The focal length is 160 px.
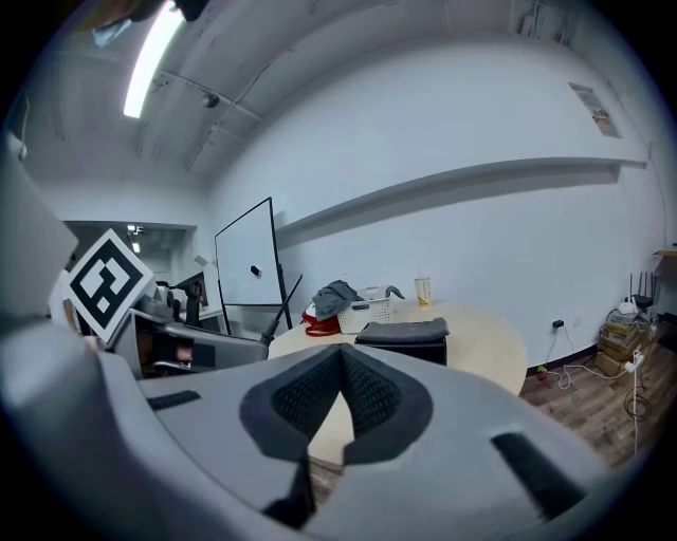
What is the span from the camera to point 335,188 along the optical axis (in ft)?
3.516

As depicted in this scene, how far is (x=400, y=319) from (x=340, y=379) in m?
0.669

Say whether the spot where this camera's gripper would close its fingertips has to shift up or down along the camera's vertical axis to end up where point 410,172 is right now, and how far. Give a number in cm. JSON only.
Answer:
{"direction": "up", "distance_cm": 62.0}

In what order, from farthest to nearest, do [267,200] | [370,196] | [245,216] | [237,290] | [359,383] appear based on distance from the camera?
[237,290]
[245,216]
[267,200]
[370,196]
[359,383]

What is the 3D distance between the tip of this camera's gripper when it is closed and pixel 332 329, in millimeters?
630

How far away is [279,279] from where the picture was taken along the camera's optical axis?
1168mm

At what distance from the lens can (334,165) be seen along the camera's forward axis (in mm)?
1066

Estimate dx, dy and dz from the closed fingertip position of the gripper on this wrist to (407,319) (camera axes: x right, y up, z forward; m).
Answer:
(0.312, -0.179, 0.557)

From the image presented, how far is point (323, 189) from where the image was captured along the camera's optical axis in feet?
3.684

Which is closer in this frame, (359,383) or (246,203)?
(359,383)

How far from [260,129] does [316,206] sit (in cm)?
157.2

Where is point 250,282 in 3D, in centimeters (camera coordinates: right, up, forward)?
(-82.3, -13.8, 136.2)

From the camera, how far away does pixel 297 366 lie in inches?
3.03

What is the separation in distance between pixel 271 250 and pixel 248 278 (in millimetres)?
436

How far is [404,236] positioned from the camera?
1003mm

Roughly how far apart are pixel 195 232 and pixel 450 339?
11.394ft

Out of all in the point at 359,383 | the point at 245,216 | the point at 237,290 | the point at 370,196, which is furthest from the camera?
the point at 237,290

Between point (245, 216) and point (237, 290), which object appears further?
point (237, 290)

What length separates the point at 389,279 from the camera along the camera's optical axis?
1066 millimetres

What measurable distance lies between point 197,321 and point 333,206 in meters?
1.454

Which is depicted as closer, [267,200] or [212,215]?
[267,200]

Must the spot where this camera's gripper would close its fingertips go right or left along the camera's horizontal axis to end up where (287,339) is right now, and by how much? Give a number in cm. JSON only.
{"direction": "left", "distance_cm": 23.3}

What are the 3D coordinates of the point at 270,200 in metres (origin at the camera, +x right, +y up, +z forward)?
(-0.570, 0.558, 1.203)

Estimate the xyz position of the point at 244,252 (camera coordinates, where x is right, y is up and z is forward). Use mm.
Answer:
(-897, 150, 1387)

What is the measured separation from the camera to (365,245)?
3.749ft

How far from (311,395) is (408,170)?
1.087m

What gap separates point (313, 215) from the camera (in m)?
1.191
